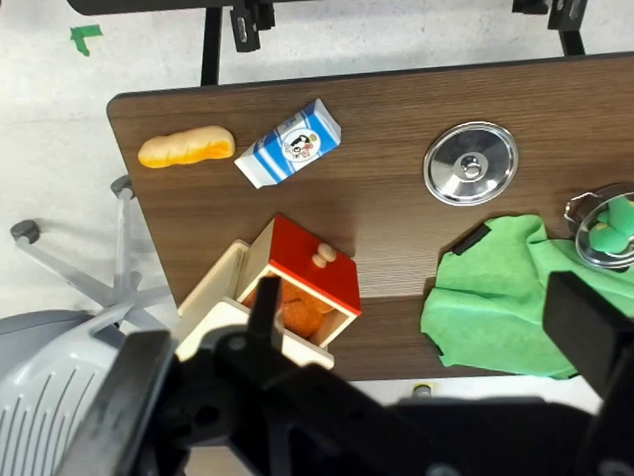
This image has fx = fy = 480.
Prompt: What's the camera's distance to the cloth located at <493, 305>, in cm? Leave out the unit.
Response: 59.1

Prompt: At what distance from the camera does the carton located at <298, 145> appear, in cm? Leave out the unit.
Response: 46.4

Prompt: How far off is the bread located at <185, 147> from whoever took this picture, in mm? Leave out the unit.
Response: 493

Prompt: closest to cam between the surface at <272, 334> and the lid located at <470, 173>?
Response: surface at <272, 334>

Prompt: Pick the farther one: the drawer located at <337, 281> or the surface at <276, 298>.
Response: drawer located at <337, 281>

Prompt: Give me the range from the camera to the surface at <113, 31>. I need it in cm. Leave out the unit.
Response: 112.7

